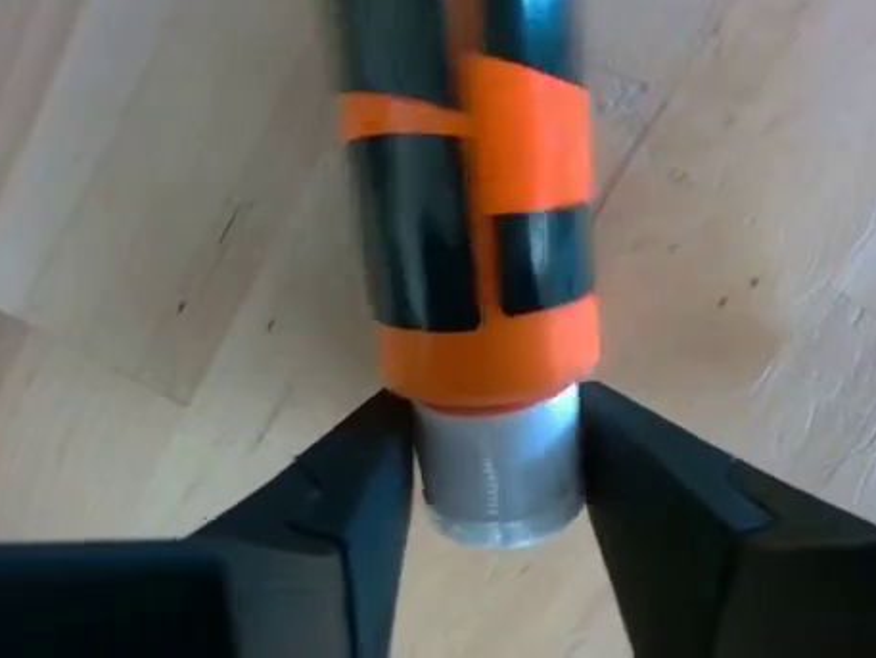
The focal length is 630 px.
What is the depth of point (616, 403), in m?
0.09
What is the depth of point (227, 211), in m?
0.11
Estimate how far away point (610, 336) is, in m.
0.11
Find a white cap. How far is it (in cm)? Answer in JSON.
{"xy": [497, 457], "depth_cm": 9.0}
